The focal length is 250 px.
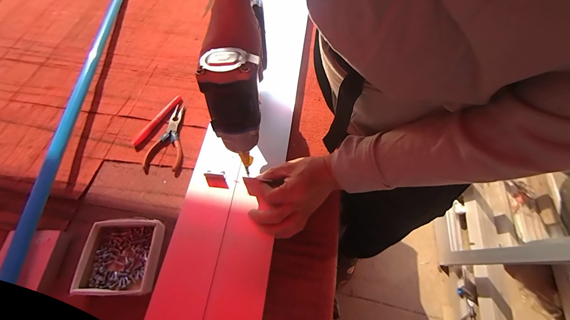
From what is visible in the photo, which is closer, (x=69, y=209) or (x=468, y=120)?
(x=468, y=120)

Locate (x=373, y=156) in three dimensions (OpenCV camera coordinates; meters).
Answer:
(0.115, -0.004, 0.326)

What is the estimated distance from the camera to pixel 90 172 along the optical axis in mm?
449

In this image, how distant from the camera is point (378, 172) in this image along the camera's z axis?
32.3 centimetres

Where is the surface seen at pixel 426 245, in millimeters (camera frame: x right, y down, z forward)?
(602, 363, 1056)

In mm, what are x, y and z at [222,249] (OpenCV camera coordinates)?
(-92, 133, 368)

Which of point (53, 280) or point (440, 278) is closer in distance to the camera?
point (53, 280)

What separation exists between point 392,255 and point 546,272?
57.5cm

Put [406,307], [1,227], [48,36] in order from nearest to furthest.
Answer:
[1,227], [48,36], [406,307]

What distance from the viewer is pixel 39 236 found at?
0.376 meters

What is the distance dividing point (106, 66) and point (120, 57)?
0.037 meters

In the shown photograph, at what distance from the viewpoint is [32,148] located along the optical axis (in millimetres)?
470

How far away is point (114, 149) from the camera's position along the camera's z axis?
46.9cm

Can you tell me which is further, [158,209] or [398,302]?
[398,302]

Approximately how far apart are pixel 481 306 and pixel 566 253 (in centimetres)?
36.1

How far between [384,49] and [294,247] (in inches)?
11.98

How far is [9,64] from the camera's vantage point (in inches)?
22.13

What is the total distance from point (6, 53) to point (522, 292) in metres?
1.778

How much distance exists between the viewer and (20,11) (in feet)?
2.102

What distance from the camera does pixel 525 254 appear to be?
0.764 m

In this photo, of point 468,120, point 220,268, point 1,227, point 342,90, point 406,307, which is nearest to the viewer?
point 468,120

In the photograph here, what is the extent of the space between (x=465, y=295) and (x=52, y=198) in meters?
1.248

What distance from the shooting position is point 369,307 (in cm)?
96.9
